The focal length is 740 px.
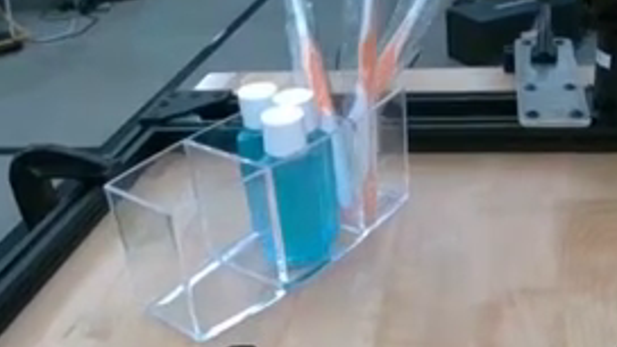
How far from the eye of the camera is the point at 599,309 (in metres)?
0.359

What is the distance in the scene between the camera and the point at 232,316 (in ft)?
1.278

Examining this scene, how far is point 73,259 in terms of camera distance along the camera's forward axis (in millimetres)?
463

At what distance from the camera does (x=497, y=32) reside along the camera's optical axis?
2.849 metres

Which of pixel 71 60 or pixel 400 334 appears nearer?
pixel 400 334

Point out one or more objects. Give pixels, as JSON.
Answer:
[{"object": "small clear plastic cup", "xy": [280, 212]}]

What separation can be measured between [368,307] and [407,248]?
0.059 metres

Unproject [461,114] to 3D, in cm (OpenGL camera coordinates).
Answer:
(12.0, 4.5, -57.0)

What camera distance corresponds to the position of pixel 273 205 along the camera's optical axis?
1.267 feet

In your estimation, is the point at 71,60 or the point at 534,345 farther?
the point at 71,60

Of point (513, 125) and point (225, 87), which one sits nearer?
point (513, 125)

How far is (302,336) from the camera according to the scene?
369mm

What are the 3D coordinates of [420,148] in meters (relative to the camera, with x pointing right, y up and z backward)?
(0.083, 0.018, -0.539)

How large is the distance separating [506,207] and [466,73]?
235 millimetres

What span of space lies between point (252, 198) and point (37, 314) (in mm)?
140

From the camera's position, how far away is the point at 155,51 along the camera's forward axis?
3685 millimetres

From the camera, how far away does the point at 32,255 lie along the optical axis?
444 mm

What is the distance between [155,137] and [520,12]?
254.0 centimetres
